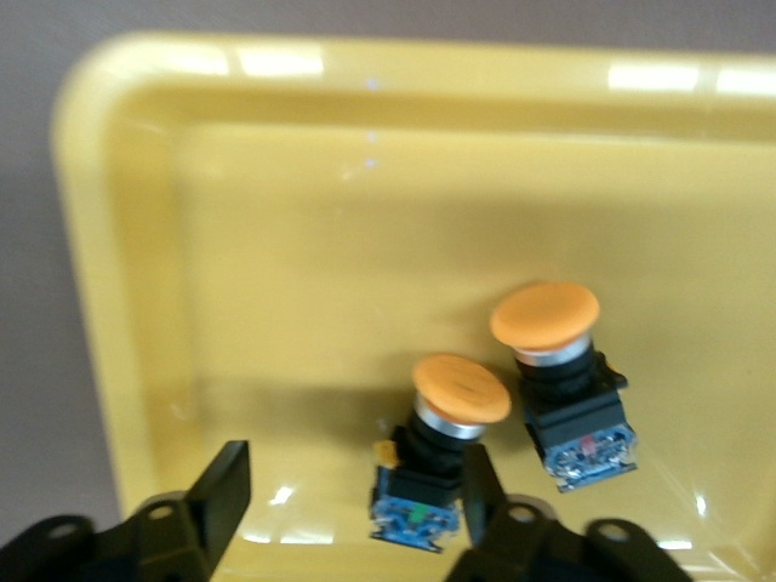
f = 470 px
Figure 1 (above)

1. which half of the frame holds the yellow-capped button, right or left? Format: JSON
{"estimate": "right"}
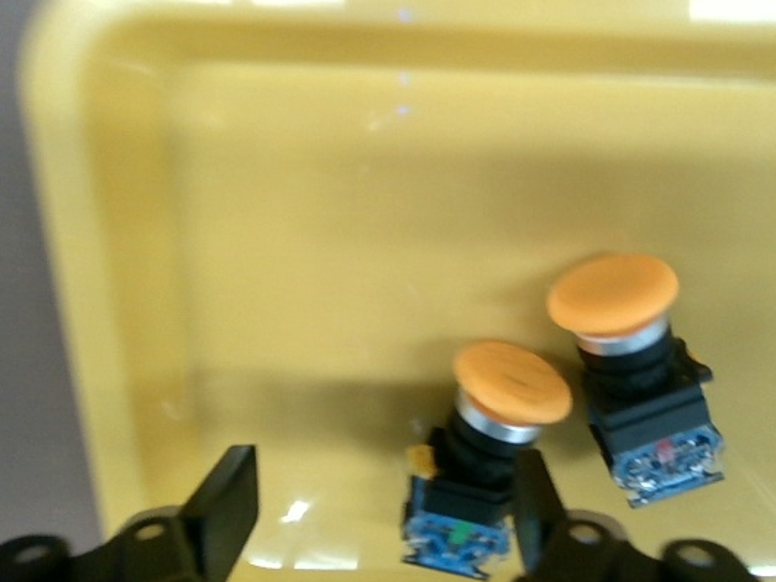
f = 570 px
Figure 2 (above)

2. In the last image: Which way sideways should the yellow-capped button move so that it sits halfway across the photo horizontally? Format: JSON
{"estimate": "left"}
